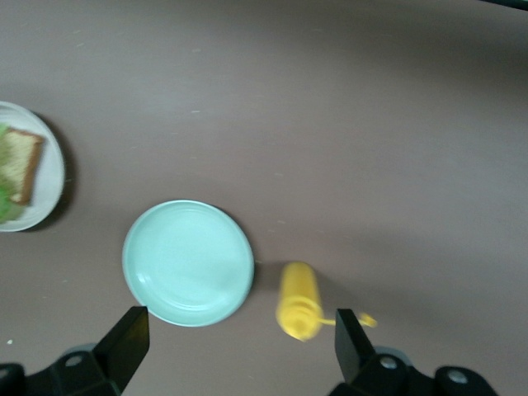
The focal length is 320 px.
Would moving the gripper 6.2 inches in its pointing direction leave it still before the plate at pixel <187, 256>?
Yes
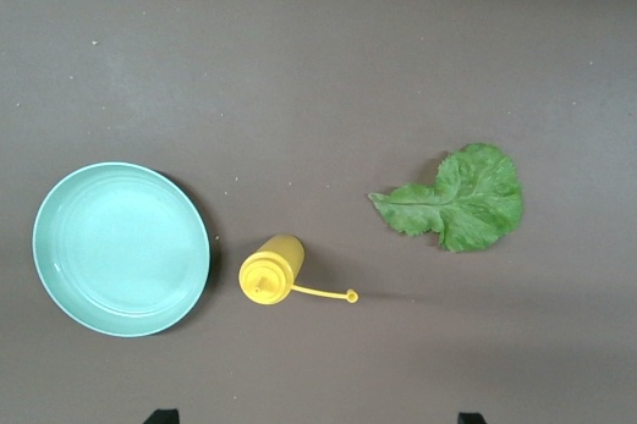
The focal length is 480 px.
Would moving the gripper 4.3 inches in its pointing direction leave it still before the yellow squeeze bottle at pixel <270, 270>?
Yes
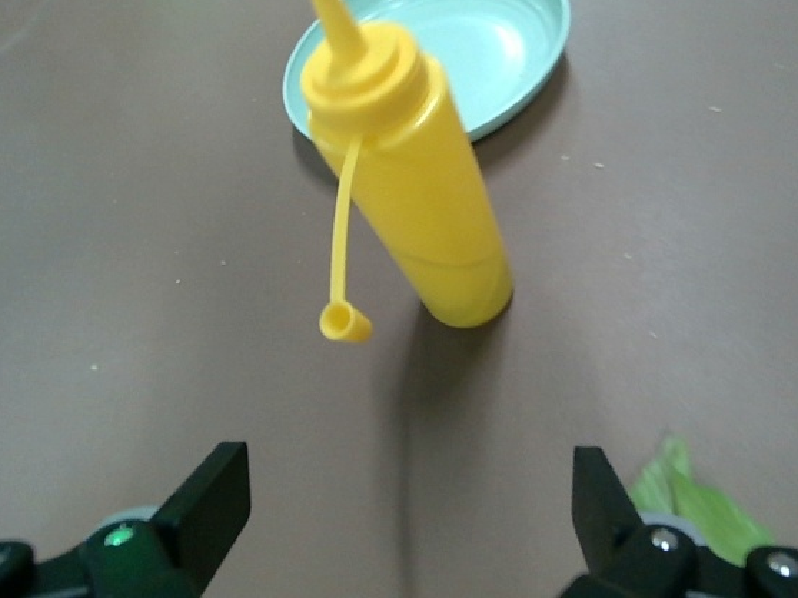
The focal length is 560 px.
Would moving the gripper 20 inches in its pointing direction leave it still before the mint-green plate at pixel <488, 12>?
No
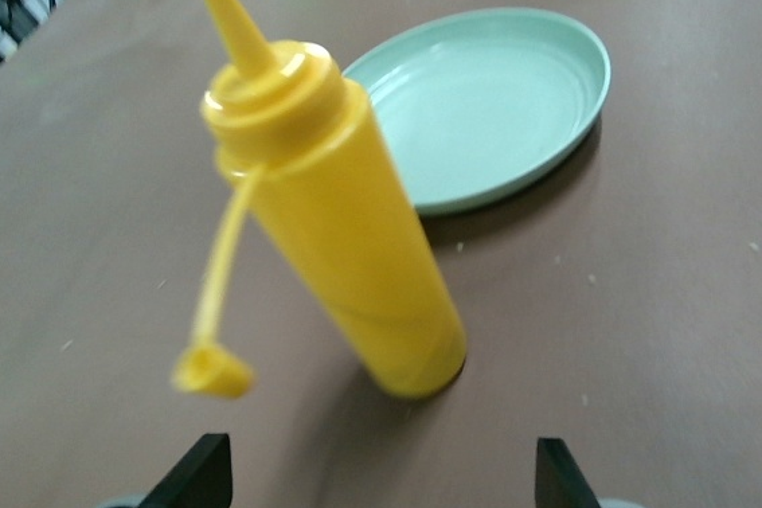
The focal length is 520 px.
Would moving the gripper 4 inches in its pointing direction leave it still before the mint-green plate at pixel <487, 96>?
Yes
